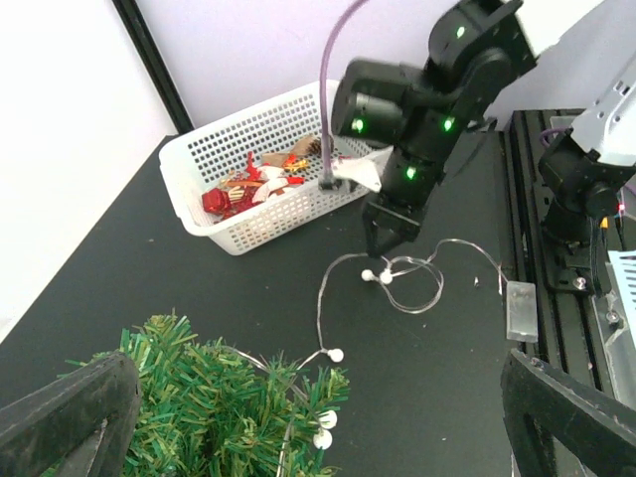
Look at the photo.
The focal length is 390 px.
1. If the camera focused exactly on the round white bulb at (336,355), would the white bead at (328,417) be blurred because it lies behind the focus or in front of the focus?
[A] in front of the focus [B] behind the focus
[A] in front of the focus
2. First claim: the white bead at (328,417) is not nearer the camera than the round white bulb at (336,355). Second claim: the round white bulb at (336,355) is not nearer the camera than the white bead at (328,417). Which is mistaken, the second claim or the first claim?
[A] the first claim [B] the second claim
[A] the first claim
